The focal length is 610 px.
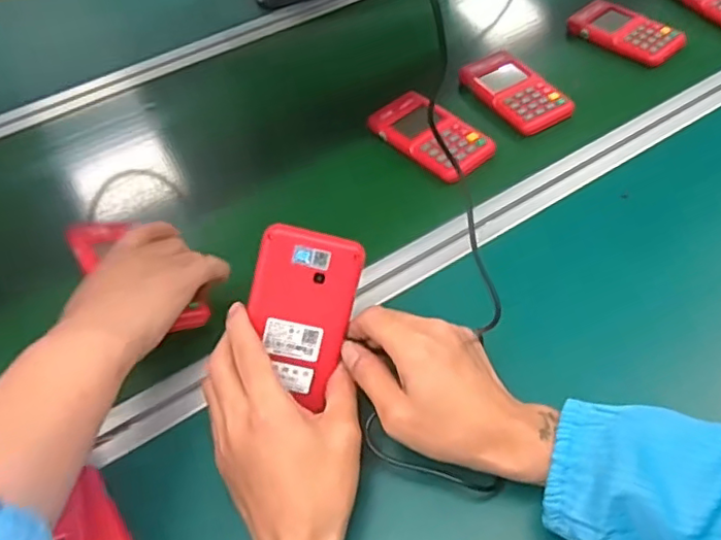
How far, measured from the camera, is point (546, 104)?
2.000 ft

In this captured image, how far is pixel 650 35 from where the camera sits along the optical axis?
64.5 centimetres

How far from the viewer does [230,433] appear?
15.40 inches

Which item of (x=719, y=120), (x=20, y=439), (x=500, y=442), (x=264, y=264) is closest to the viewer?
(x=20, y=439)

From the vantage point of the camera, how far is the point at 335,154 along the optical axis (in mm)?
851

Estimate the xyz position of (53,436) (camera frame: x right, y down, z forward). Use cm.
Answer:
(-15.1, 8.4, 33.7)

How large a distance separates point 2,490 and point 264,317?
0.17 meters

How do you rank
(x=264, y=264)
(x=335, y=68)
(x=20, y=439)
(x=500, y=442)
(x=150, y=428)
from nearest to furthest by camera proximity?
(x=20, y=439) → (x=500, y=442) → (x=264, y=264) → (x=150, y=428) → (x=335, y=68)

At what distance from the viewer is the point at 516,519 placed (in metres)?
0.38

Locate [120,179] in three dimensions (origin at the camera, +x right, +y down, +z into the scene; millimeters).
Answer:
(-318, -124, 882)

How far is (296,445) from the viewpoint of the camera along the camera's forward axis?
1.245ft

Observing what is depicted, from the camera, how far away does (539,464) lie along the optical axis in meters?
0.36

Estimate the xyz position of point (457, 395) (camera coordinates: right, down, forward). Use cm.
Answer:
(6.3, 7.9, 37.9)

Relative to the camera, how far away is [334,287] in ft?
1.40

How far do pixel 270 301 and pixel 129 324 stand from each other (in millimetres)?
87

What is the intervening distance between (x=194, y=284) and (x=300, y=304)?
0.09 metres

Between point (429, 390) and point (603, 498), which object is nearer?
point (603, 498)

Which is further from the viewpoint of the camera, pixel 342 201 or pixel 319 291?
pixel 342 201

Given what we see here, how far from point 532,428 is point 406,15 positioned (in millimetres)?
591

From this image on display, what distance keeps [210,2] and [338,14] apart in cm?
18.8

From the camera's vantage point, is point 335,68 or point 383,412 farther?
point 335,68

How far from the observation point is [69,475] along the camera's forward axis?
343mm

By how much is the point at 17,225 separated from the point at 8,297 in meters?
0.10
